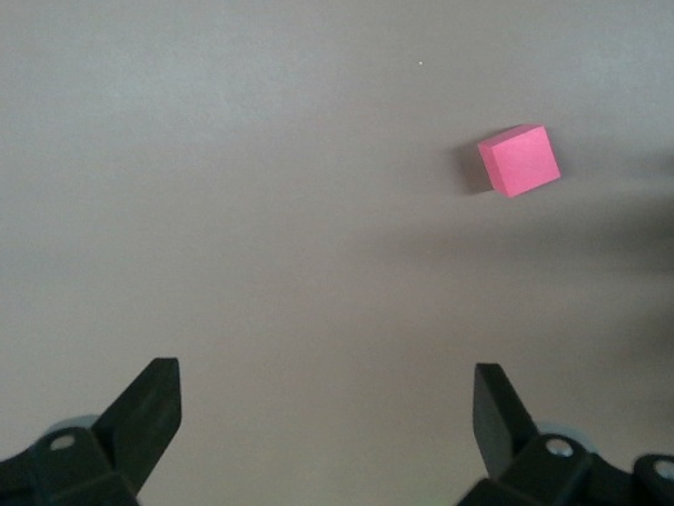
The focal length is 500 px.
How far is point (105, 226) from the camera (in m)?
0.604
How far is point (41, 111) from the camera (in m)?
0.580
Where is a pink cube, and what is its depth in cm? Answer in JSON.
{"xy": [519, 160], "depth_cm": 53.0}
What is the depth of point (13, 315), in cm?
62.3
